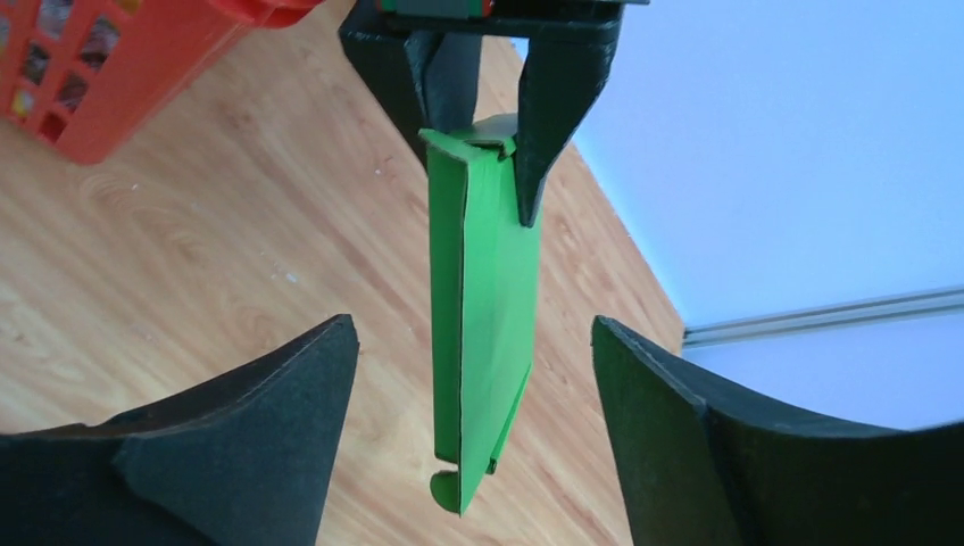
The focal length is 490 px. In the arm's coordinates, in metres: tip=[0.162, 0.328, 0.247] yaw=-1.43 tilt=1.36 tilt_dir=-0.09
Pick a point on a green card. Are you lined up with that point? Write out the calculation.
Green card: at (483, 245)
Where the gripper would land, going straight down: (457, 329)
Gap right in the picture: about -0.002 m
Gap up in the picture: about 0.023 m
Picture right, in the arm's axes = (cos(yaw), sin(yaw)) = (cos(-1.43), sin(-1.43)) = (0.140, -0.990)
Picture up, in the arm's axes = (-sin(yaw), cos(yaw)) = (0.990, 0.140)
Move = gap right * picture right + gap up * picture up = -0.002 * (0.140, -0.990) + 0.023 * (0.990, 0.140) = (0.022, 0.005) m
Target = tip + move = (0.162, 0.328) + (0.022, 0.005) = (0.184, 0.333) m
Distance to move = sqrt(0.022^2 + 0.005^2) = 0.023 m
Lined up (within 0.02 m)? 0.023 >= 0.02, so no
